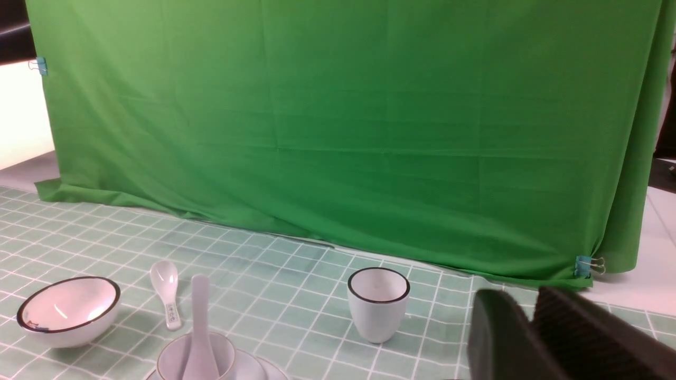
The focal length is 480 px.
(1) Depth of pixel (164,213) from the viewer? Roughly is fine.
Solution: 921 mm
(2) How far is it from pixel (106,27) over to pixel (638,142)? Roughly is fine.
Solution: 863 mm
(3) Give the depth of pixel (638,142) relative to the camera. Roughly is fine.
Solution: 645 mm
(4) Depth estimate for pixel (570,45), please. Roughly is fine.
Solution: 605 mm
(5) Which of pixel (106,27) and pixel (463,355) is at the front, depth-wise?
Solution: pixel (463,355)
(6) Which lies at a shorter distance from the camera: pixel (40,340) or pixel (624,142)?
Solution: pixel (40,340)
